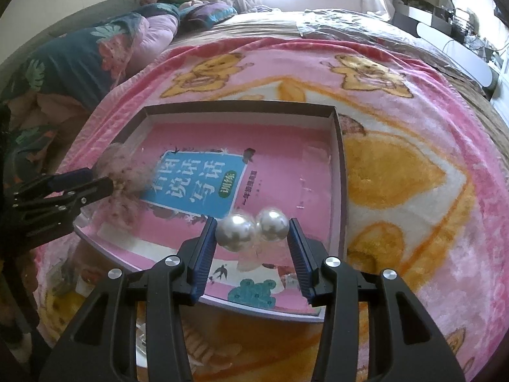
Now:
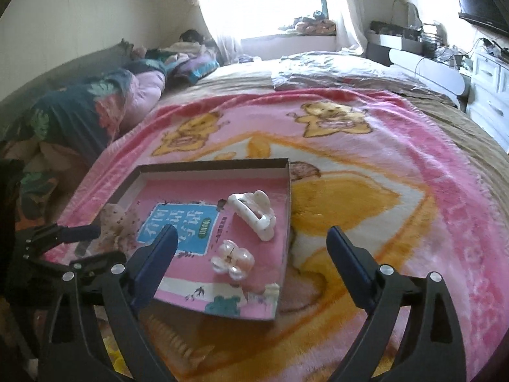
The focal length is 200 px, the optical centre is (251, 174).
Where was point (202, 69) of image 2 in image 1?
[219, 15]
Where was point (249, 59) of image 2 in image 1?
[269, 10]
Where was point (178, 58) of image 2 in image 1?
[192, 4]
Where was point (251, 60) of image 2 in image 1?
[271, 11]
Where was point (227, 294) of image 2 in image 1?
[258, 278]
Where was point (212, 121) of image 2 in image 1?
[232, 62]
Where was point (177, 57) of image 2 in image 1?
[191, 3]
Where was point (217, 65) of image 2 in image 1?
[235, 12]
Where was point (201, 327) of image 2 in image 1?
[223, 320]
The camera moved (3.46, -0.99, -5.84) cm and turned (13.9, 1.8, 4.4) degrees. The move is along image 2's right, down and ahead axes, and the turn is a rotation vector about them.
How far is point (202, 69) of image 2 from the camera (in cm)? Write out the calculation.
Same point in image 1: (219, 15)
Lens distortion: too large to triangulate
Depth by eye ≈ 124.3 cm
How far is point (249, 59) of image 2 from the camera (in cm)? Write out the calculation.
Same point in image 1: (269, 10)
Lens distortion: too large to triangulate
Depth by eye ≈ 216.4 cm
